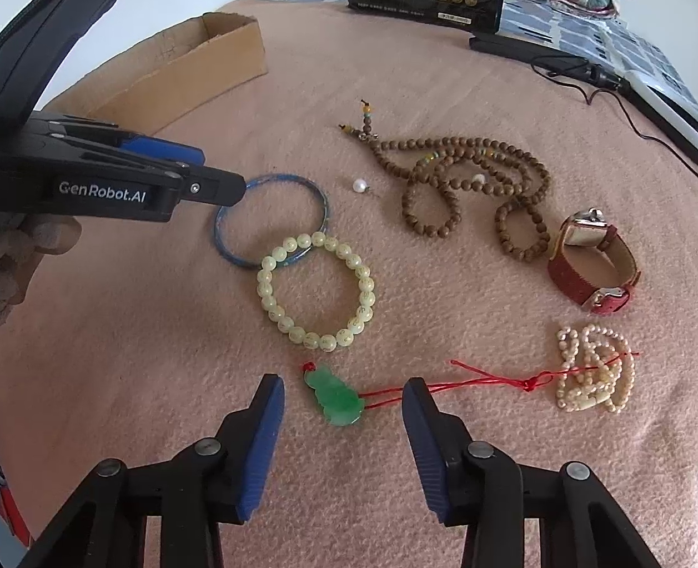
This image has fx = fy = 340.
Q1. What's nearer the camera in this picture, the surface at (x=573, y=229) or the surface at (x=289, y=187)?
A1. surface at (x=573, y=229)

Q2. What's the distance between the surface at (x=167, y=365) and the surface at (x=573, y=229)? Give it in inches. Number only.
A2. 9.2

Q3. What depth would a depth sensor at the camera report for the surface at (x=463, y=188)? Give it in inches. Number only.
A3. 7.3

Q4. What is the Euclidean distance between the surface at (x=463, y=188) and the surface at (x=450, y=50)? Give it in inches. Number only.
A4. 10.6

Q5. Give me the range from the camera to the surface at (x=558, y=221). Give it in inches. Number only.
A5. 7.3

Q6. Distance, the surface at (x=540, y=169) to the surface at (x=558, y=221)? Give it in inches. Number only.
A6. 1.7

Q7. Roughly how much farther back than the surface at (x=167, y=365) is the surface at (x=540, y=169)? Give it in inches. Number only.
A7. 2.0

